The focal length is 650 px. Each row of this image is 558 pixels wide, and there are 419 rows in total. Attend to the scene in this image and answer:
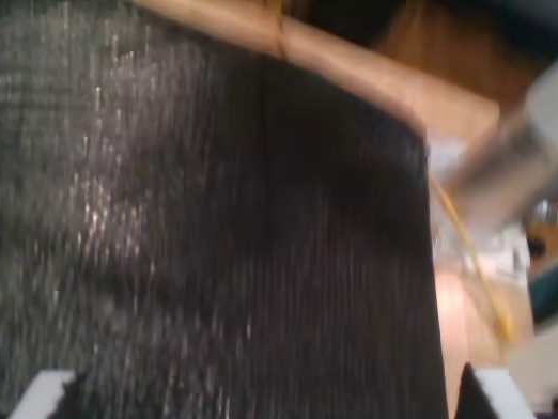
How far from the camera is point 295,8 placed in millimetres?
2027

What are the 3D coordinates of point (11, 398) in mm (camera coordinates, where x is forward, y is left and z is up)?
(362, 146, -103)

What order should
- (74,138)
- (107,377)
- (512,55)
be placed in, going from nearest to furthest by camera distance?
(107,377) → (74,138) → (512,55)

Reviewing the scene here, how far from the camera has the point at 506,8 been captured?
8.873ft

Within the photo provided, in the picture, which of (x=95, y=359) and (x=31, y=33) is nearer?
(x=95, y=359)

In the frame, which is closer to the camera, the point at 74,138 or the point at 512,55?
the point at 74,138

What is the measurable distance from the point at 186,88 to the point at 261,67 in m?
0.09

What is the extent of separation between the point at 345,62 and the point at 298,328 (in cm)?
44.1

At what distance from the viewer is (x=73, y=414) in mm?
123

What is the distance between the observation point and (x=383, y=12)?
1921 millimetres

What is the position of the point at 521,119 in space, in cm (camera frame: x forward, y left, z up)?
(61.0, -22.6, 8.4)

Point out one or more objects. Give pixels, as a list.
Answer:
- cable (487, 286)

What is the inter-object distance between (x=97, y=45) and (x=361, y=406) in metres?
0.35

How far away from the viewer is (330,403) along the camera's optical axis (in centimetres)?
43.3

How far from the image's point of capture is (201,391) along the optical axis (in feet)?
1.31

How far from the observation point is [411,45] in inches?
94.33

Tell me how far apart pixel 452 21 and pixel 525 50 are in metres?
0.35

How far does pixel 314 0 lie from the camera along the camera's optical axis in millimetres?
1934
